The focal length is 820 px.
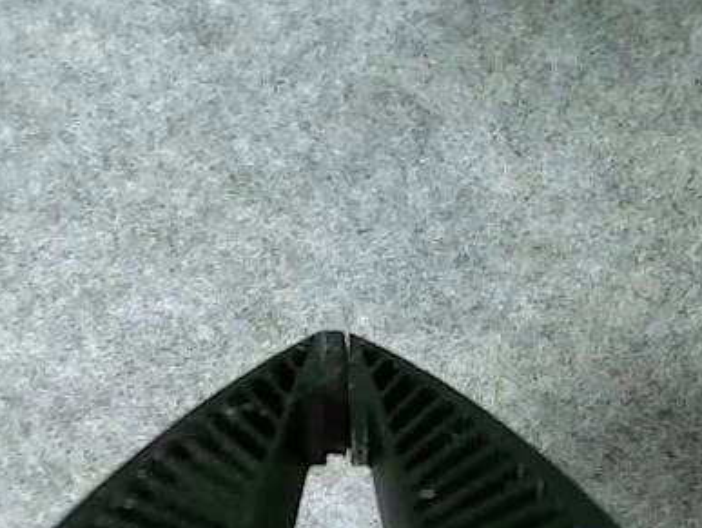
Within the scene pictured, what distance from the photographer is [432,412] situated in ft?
0.356

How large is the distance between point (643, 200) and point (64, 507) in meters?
0.170

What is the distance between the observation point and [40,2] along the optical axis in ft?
0.623

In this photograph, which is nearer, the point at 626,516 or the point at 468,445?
the point at 468,445

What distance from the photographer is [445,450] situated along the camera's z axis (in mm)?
101

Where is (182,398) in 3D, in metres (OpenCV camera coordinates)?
(-0.043, 0.034, 0.216)

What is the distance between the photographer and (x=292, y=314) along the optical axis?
206 mm

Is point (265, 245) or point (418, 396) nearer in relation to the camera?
point (418, 396)

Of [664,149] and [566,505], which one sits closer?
[566,505]

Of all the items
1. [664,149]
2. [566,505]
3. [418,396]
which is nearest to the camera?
[566,505]

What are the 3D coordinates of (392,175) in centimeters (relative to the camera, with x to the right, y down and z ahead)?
(1.0, -2.1, 19.3)

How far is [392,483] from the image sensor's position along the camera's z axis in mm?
99

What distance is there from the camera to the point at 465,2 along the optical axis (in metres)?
0.179

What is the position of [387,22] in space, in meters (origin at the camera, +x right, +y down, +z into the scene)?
(0.008, -0.054, 0.182)

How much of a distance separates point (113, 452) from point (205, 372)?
1.37 inches

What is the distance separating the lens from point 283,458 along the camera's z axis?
0.354ft

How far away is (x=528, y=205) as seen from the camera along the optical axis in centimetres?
19.1

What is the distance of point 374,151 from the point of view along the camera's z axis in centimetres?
19.1

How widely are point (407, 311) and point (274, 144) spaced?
0.052 meters

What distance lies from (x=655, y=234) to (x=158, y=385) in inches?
5.06

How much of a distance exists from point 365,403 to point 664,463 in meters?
0.124

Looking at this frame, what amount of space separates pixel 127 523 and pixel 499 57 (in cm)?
13.1

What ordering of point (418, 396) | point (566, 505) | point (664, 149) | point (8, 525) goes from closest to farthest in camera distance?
point (566, 505) < point (418, 396) < point (664, 149) < point (8, 525)
